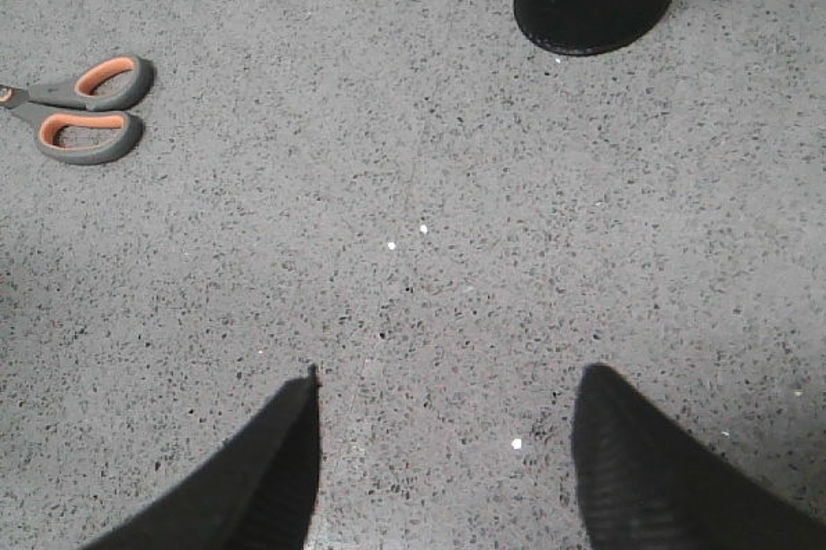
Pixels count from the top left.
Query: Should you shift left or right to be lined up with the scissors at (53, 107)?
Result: Left, that's it.
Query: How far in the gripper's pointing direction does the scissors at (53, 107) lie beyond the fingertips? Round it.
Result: Around 35 centimetres forward.
